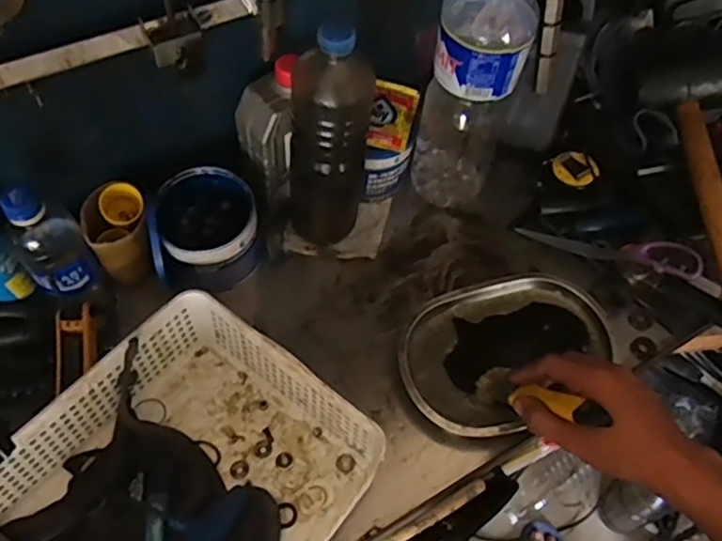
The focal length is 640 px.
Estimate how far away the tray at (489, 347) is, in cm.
66.0
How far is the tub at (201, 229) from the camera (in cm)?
67.3
